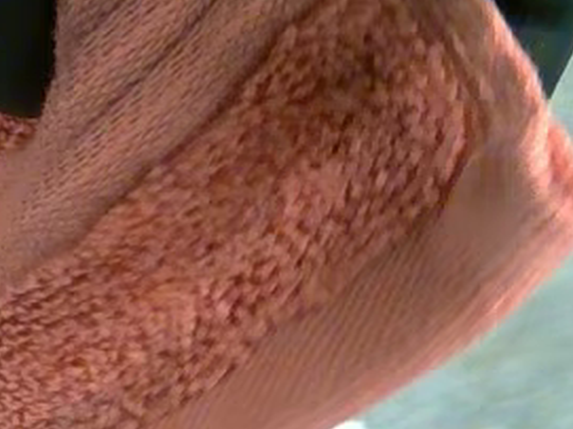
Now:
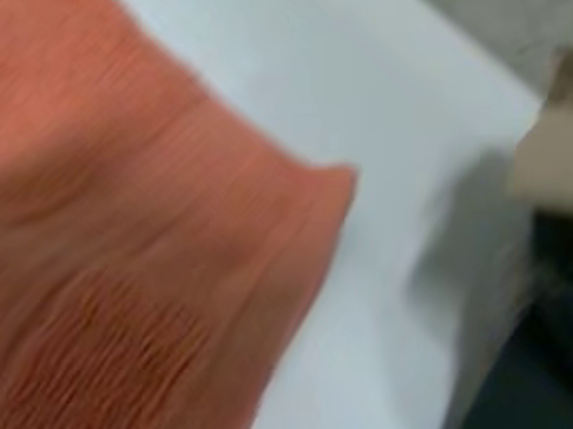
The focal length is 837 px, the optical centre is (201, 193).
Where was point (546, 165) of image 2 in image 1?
out of view
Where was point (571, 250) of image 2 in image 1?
out of view
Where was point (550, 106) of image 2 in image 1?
out of view
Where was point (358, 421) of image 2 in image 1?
out of view
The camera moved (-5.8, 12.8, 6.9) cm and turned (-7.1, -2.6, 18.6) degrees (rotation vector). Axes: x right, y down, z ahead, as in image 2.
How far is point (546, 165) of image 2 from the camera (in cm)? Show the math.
Same point in image 1: out of view, so can't triangulate
Depth ~ 25.8 cm
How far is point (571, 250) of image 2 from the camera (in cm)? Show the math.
Same point in image 1: out of view, so can't triangulate
Depth ~ 27.0 cm
